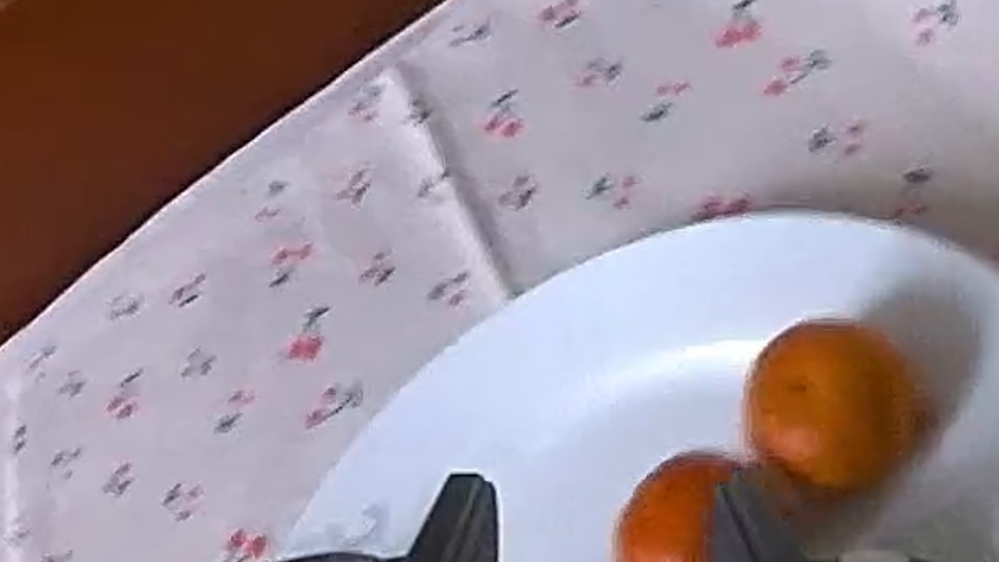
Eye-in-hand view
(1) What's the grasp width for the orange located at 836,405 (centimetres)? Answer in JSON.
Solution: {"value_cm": 3.4}
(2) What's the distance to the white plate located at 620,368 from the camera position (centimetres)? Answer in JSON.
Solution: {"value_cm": 28.8}
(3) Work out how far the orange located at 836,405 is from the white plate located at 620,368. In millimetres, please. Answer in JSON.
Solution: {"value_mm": 72}
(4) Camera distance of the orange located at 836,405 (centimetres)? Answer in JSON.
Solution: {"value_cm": 22.7}
